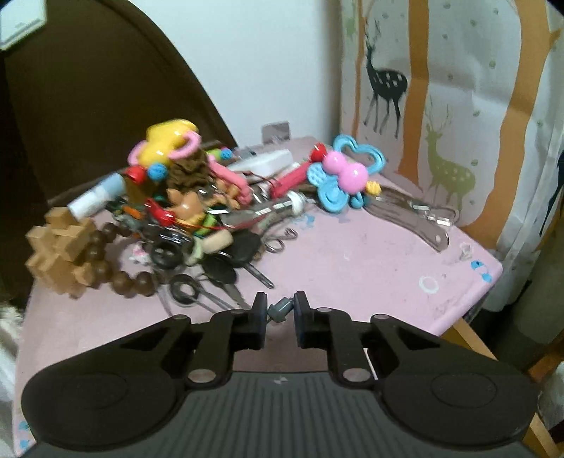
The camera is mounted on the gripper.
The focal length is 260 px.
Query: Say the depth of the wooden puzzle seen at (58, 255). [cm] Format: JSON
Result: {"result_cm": 16.2}
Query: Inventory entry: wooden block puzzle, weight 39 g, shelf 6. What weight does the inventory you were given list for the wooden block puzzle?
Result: The inventory lists its weight as 39 g.
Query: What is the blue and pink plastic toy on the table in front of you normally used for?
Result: Keeping a baby amused
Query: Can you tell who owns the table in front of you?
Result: I can't tell who owns the table from this photo.
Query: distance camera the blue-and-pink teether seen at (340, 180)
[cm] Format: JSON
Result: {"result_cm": 26.4}
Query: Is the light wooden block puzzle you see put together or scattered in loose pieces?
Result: The light wooden block puzzle is put together.
